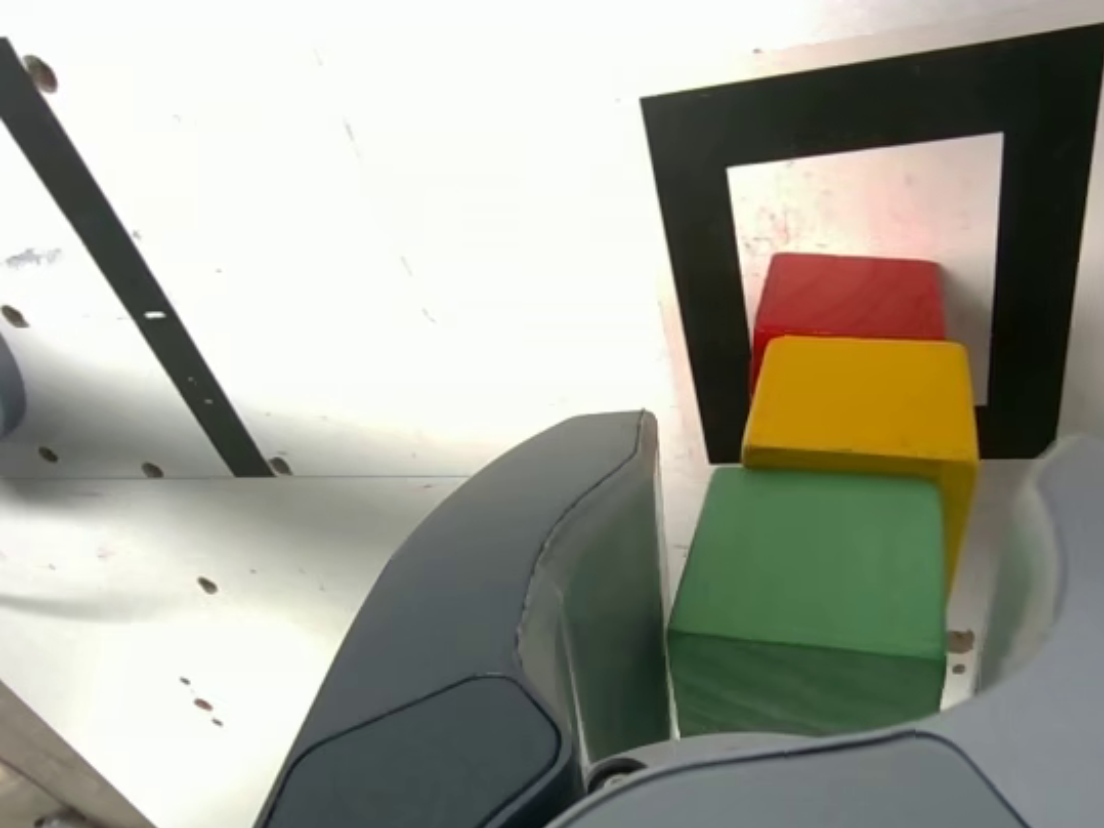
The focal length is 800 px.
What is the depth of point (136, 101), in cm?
21.7
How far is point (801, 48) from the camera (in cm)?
17.1
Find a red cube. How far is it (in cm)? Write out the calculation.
Pixel: (848, 296)
Edges: (756, 322), (945, 322)
Size in pixels = 945 − 756 = 189 px
True size ≈ 4.0 cm
Depth = focal length × true size / size in pixels = 800 × 4.0 / 189 = 16.9 cm
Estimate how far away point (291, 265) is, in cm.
23.9
